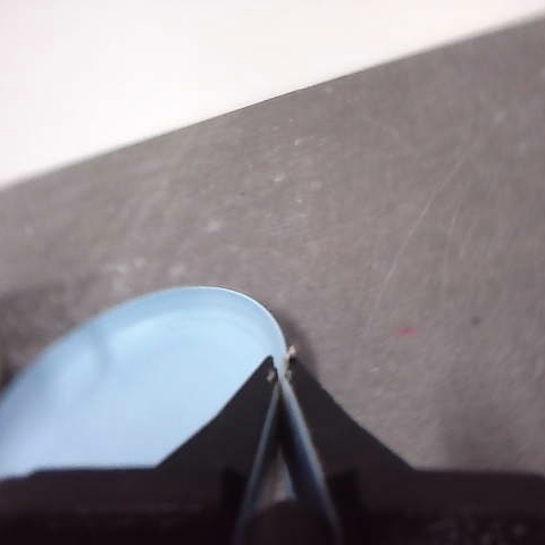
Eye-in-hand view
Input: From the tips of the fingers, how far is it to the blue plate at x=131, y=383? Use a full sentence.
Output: Right now, the blue plate is 9.0 inches from the gripper tips.
